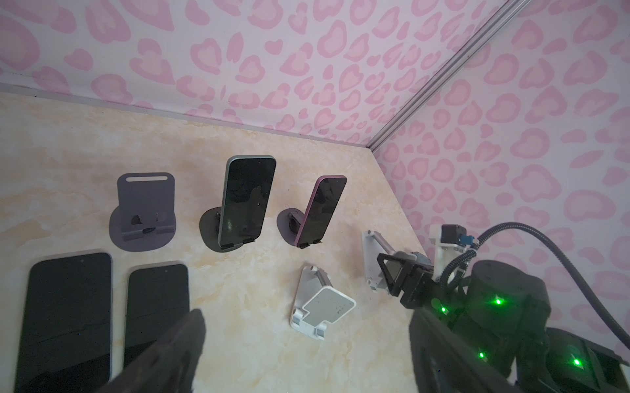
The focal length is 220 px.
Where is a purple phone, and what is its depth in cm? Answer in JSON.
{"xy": [329, 184], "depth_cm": 37.5}
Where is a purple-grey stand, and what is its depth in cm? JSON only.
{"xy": [289, 218], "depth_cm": 48.7}
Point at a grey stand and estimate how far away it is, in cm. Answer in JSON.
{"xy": [143, 225], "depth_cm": 29.3}
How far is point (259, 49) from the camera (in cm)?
44.7
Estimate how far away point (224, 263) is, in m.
0.372
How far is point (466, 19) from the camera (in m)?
0.561
